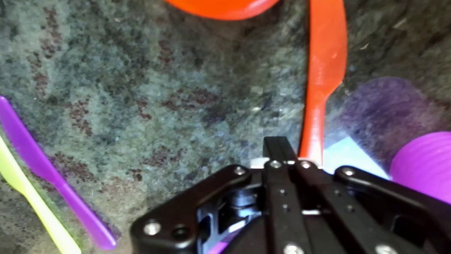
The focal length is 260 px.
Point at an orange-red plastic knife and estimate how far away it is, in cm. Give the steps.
Location: (328, 54)
Edge pixels: (307, 81), (340, 83)
Apparent size = √((340 − 307)² + (83 − 81)²) = 33 px
True size ≈ 2.1 cm
Depth = focal length × true size / apparent size = 260 × 2.1 / 33 = 16.5 cm
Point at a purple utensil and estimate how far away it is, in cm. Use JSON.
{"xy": [27, 148], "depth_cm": 21.4}
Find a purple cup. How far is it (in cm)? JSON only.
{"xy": [420, 168], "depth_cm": 16.2}
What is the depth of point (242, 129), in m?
0.193
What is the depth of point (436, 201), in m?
0.099
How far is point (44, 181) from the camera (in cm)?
23.5
